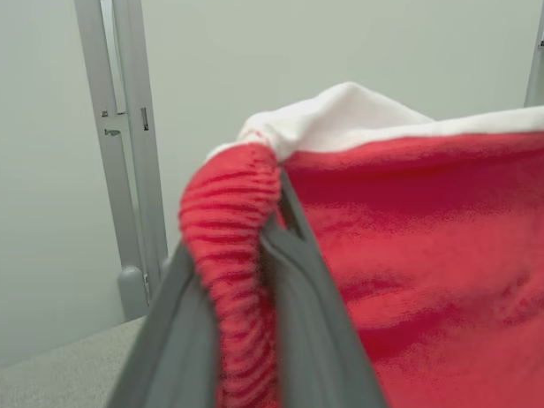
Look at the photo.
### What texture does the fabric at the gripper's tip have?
It has a ribbed texture, with raised ridges running across it.

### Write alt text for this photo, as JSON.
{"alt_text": "A dark grey gripper holding a piece of red and white fabric in front of pale panels with a grey metal frame."}

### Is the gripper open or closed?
The gripper looks closed, with its fingers pinching the fabric.

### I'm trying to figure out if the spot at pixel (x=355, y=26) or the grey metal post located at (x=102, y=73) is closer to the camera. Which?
the grey metal post located at (x=102, y=73)

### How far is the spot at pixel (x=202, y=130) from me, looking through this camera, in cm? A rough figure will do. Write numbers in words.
sixty-six centimetres

